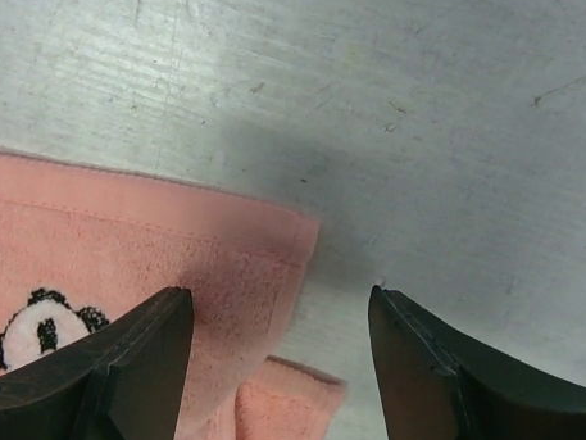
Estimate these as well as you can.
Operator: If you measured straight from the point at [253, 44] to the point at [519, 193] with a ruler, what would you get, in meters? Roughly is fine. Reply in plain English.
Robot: Approximately 0.08 m.
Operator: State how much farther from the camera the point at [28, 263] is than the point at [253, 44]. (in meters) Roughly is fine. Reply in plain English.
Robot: 0.04 m.
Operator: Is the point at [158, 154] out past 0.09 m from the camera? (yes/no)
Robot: yes
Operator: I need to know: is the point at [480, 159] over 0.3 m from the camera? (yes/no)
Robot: no
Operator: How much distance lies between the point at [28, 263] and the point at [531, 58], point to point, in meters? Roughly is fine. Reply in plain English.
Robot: Straight line: 0.16 m.
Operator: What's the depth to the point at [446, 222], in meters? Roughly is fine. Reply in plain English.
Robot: The point at [446, 222] sits about 0.15 m away.
